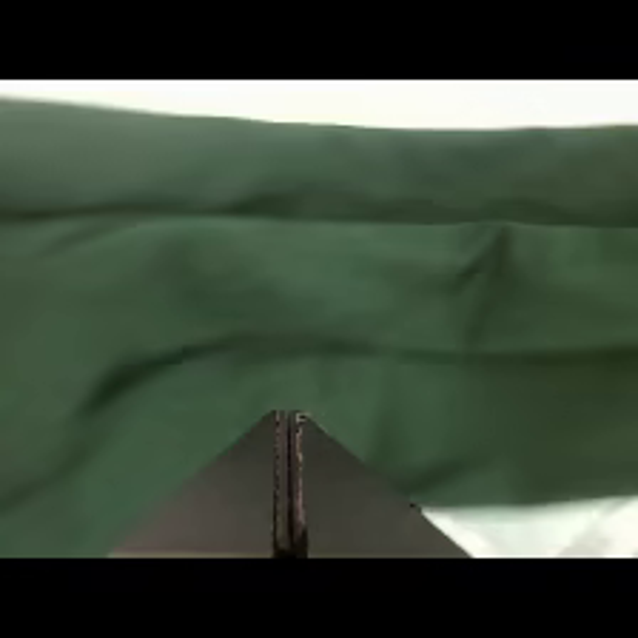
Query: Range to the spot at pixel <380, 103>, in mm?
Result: 309 mm
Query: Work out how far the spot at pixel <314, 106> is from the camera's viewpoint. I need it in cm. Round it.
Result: 29 cm
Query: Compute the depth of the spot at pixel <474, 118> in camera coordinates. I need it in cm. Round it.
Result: 34 cm
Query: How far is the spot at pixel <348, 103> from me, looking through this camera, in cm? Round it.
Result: 30 cm
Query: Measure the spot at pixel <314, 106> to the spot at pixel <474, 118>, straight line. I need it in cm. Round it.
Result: 10 cm
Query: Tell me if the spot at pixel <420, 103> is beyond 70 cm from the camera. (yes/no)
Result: No
